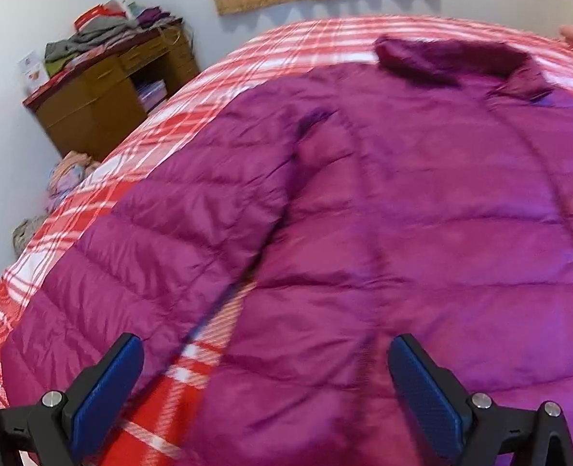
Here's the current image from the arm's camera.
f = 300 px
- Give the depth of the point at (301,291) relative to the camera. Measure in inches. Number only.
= 4.7
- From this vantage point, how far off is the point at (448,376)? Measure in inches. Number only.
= 2.8
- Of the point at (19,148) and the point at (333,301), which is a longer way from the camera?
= point at (19,148)
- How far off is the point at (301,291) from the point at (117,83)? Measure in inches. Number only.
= 67.6
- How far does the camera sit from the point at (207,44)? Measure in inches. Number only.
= 67.8
